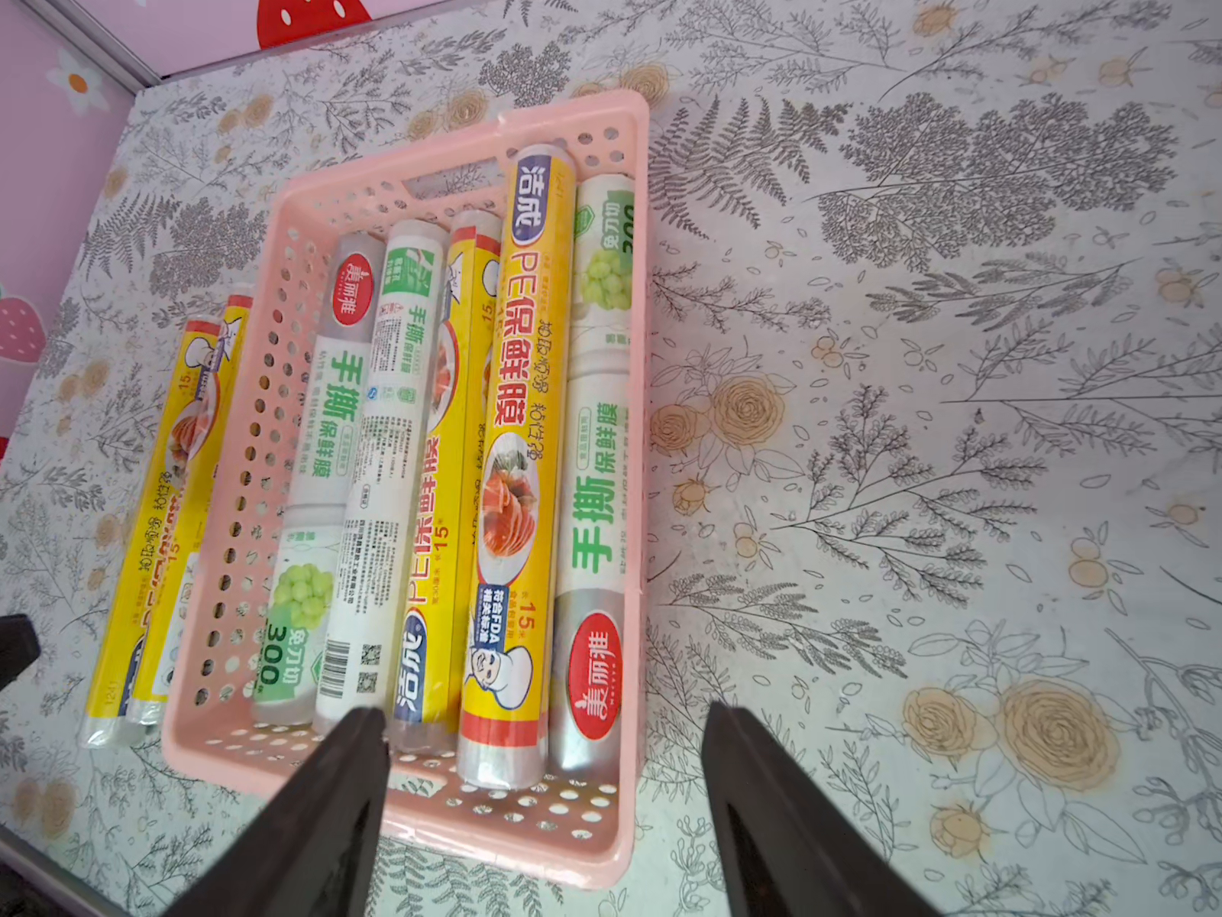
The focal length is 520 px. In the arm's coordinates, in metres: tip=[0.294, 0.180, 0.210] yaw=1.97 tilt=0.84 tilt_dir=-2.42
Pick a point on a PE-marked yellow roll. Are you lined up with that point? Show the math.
PE-marked yellow roll: at (500, 743)
Where the gripper would land if lowered vertically: (644, 687)
Error right in the picture: about -0.063 m
Error up in the picture: about -0.023 m
Picture right, in the arm's axes = (cos(yaw), sin(yaw)) = (cos(1.97), sin(1.97)) = (-0.389, 0.921)
Picture up, in the arm's axes = (-sin(yaw), cos(yaw)) = (-0.921, -0.389)
Move = error right * picture right + error up * picture up = -0.063 * (-0.389, 0.921) + (-0.023) * (-0.921, -0.389) = (0.046, -0.049) m
New position = tip + move = (0.294, 0.180) + (0.046, -0.049) = (0.340, 0.131) m
Distance to move = sqrt(0.046^2 + (-0.049)^2) = 0.067 m
Lined up (within 0.02 m)? 0.067 >= 0.02, so no
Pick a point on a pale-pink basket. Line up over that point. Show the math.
Pale-pink basket: at (557, 832)
Where the gripper would land if lowered vertically: (644, 687)
Error right in the picture: about -0.037 m
Error up in the picture: about -0.051 m
Picture right, in the arm's axes = (cos(yaw), sin(yaw)) = (cos(1.97), sin(1.97)) = (-0.389, 0.921)
Picture up, in the arm's axes = (-sin(yaw), cos(yaw)) = (-0.921, -0.389)
Move = error right * picture right + error up * picture up = -0.037 * (-0.389, 0.921) + (-0.051) * (-0.921, -0.389) = (0.061, -0.014) m
New position = tip + move = (0.294, 0.180) + (0.061, -0.014) = (0.355, 0.166) m
Distance to move = sqrt(0.061^2 + (-0.014)^2) = 0.063 m
Already lined up (within 0.02 m)? 0.063 >= 0.02, so no
